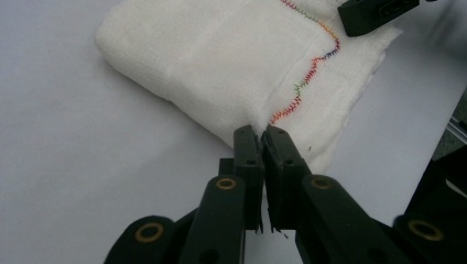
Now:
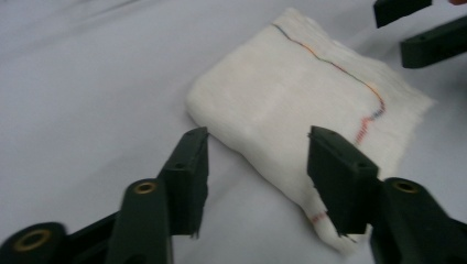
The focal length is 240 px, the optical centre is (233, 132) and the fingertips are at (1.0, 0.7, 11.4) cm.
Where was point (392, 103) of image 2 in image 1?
[349, 41]
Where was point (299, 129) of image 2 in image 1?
[236, 68]
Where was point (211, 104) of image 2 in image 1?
[124, 41]
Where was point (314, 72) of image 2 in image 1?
[256, 4]
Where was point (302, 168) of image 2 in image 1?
[238, 112]
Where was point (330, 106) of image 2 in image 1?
[275, 43]
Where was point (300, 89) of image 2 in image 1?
[238, 24]
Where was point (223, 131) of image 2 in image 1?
[141, 72]
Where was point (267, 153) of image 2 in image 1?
[196, 95]
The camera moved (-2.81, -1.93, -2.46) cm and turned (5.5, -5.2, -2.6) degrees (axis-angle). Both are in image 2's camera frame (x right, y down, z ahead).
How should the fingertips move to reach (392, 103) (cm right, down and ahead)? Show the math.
Same point in image 1: (349, 41)
Lens distortion: small
With the camera's turn undone = (349, 41) rotated by (-5.5, 5.2, 2.6) degrees = (377, 69)
Parallax in y = 69 - 103 = -34 px
Pixels from centre = 69 - 132 = -63 px
Depth = (focal length * move down - pixels from centre * move ahead) / parallax = (240 * (-1.93) - (-63) * (-2.46)) / (-34) = (-463.2 - 154.98) / (-34) = -618.18 / (-34) = 18.2 cm
Right of the camera = (x - centre x) * depth / focal length = (392 - 233) * 18.2 / 240 = 12.1 cm
Down from the camera = (y - centre y) * depth / focal length = (103 - 132) * 18.2 / 240 = -2.2 cm
Offset = (right, down, depth) - fingertips = (12.1, -2.2, 18.2) - (1.0, 0.7, 11.4) = (11.1, -2.9, 6.8) cm
Between the fingers? no
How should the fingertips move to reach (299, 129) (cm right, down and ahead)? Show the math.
Same point in image 1: (236, 68)
Lens distortion: small
With the camera's turn undone = (236, 68) rotated by (-5.5, 5.2, 2.6) degrees = (260, 93)
Parallax in x = 260 - 299 = -39 px
Pixels from centre = 260 - 233 = 27 px
Depth = (focal length * move right - pixels from centre * move ahead) / parallax = (240 * (-2.81) - 27 * (-2.46)) / (-39) = (-674.4 - (-66.42)) / (-39) = -607.98 / (-39) = 15.6 cm
Right of the camera = (x - centre x) * depth / focal length = (299 - 233) * 15.6 / 240 = 4.3 cm
Down from the camera = (y - centre y) * depth / focal length = (129 - 132) * 15.6 / 240 = -0.2 cm
Offset = (right, down, depth) - fingertips = (4.3, -0.2, 15.6) - (1.0, 0.7, 11.4) = (3.3, -0.9, 4.2) cm
Between the fingers? no
